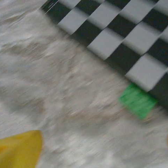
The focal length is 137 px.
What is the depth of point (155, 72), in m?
0.191
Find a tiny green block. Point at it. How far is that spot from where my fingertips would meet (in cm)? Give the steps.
Where the fingertips would meet: at (105, 135), depth ≈ 9.3 cm
Tiny green block: at (138, 101), depth ≈ 20.3 cm
Forward = object depth - fingertip depth = 20.3 - 9.3 = 11.0 cm
Right of the fingertips ≈ 5.0 cm
Down from the fingertips ≈ -1.0 cm
Total distance = √(forward² + right² + down²) = √(11.0² + 5.0² + (-1.0)²) = 12.1 cm
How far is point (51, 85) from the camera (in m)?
0.261
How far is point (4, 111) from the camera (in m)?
0.265
